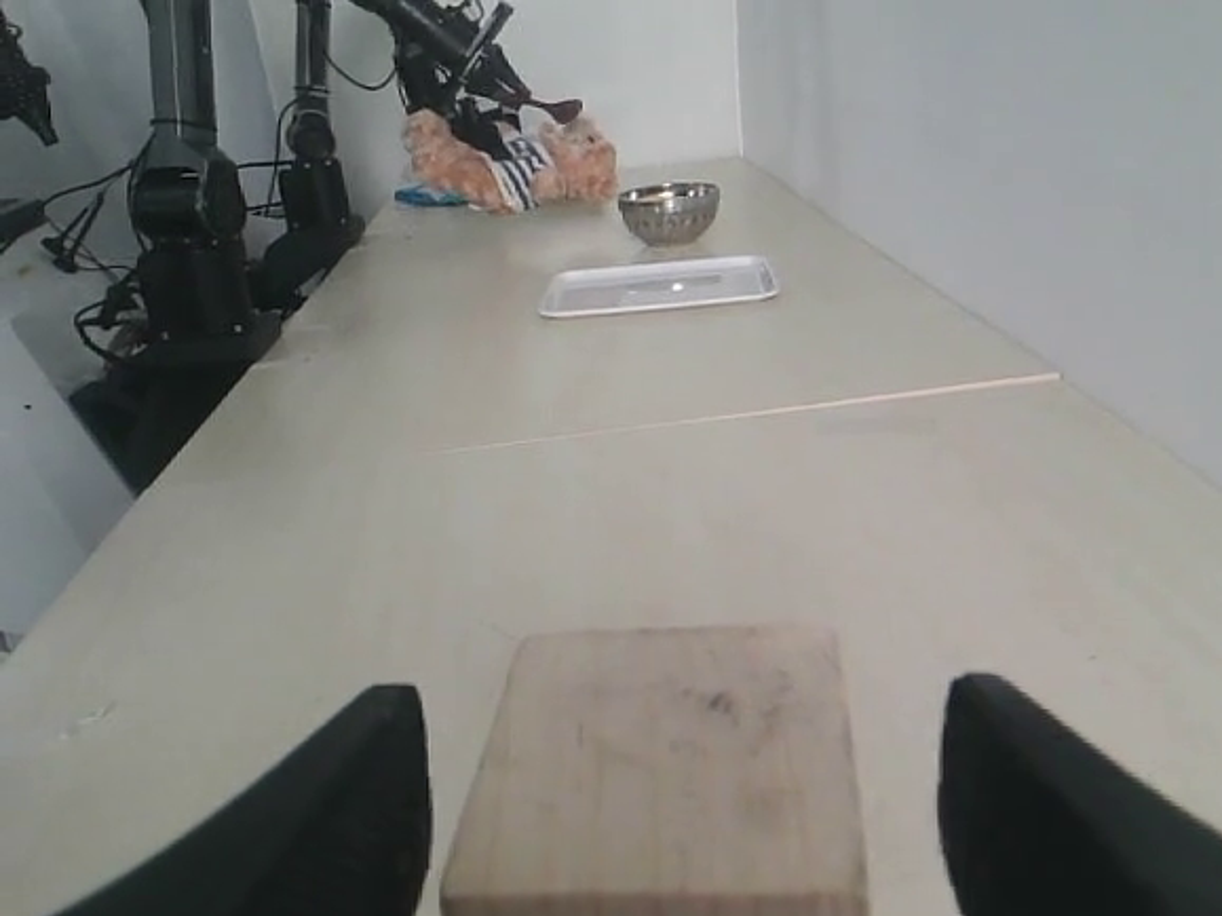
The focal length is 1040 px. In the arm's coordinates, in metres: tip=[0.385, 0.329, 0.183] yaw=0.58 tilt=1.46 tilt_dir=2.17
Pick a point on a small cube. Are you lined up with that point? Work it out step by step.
Small cube: at (665, 784)
Going straight down, the gripper lands at: (685, 757)
Error right in the picture ≈ -0.002 m
Error up in the picture ≈ -0.005 m
Picture right, in the arm's axes = (cos(yaw), sin(yaw)) = (cos(0.58), sin(0.58)) = (0.836, 0.548)
Picture up, in the arm's axes = (-sin(yaw), cos(yaw)) = (-0.548, 0.836)
Move = error right * picture right + error up * picture up = -0.002 * (0.836, 0.548) + (-0.005) * (-0.548, 0.836) = (0.001, -0.005) m
New position = tip + move = (0.385, 0.329) + (0.001, -0.005) = (0.386, 0.324) m
Distance to move = sqrt(0.001^2 + (-0.005)^2) = 0.005 m
Lined up (within 0.02 m)? 0.005 < 0.02, so yes
